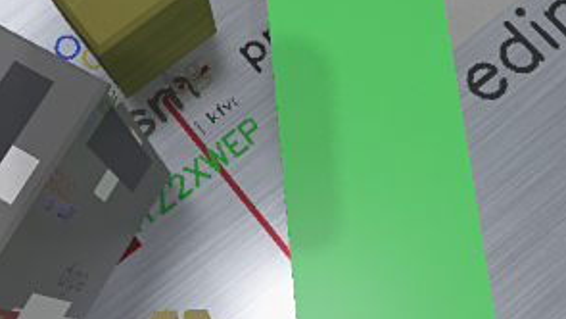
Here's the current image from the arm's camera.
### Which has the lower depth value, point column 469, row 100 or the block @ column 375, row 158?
block @ column 375, row 158

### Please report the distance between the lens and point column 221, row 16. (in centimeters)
16.7

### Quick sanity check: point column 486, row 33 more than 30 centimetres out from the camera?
No.

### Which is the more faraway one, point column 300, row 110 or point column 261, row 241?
point column 261, row 241

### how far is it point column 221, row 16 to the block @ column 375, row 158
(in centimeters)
6.6

